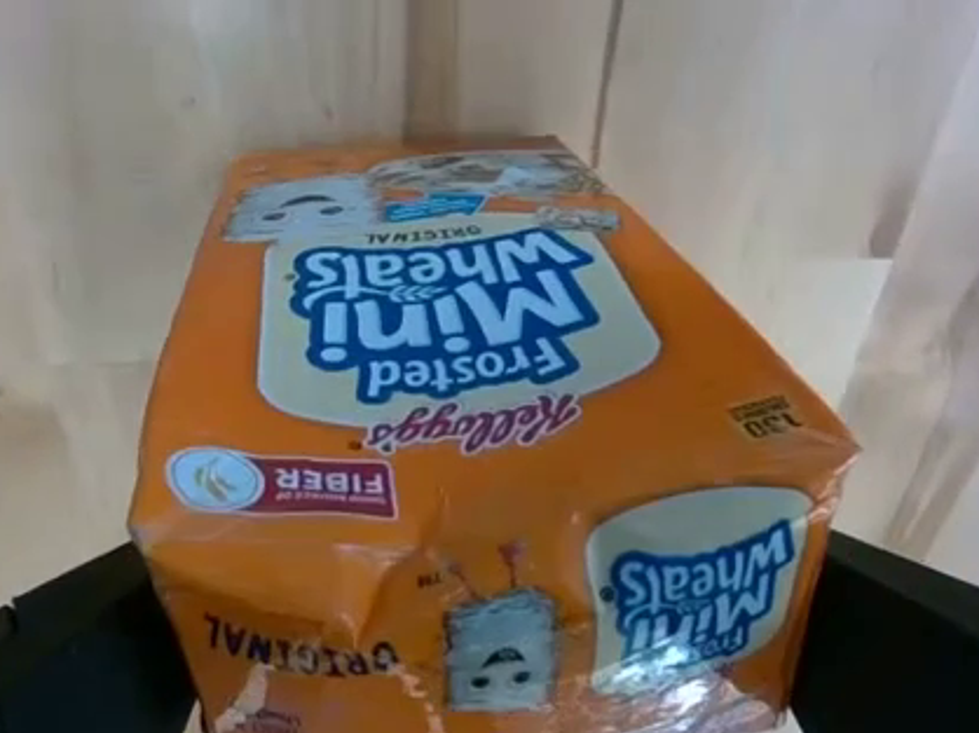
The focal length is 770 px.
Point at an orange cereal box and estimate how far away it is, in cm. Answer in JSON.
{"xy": [488, 488], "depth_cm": 7.2}
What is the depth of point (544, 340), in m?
0.090
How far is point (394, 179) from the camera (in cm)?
13.8
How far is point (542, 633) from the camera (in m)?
0.076
